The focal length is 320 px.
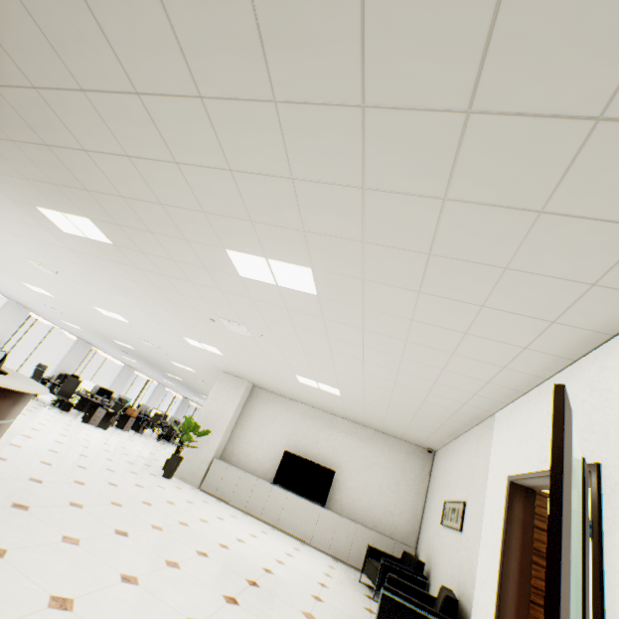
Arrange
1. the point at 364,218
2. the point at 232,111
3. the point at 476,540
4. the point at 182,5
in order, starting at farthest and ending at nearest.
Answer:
1. the point at 476,540
2. the point at 364,218
3. the point at 232,111
4. the point at 182,5

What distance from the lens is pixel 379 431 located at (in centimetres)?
862

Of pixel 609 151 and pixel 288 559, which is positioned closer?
pixel 609 151

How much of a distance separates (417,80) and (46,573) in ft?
13.3

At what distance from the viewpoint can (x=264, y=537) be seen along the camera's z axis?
628 cm

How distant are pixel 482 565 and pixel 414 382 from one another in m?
2.13

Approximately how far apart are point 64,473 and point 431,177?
20.8 feet

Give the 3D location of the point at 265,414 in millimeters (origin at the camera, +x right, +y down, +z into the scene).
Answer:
(-1282, 3091, 9307)

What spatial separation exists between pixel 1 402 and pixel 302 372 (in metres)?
4.60

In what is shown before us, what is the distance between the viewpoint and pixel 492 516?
11.9 feet

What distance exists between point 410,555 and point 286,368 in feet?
13.7

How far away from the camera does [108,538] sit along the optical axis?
343 cm

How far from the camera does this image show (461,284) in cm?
246

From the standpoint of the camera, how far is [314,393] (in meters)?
7.67

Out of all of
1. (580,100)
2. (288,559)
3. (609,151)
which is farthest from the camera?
(288,559)

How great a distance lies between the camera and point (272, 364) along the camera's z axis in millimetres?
6714

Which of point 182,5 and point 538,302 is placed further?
point 538,302

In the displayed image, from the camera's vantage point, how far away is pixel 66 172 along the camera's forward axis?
127 inches

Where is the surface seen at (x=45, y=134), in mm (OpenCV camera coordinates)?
(-2332, -1542, 2816)

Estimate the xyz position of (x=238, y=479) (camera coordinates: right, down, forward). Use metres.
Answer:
(-1.79, 4.32, 8.06)

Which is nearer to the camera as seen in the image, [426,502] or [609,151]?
[609,151]

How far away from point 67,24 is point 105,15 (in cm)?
34

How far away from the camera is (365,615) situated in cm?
441
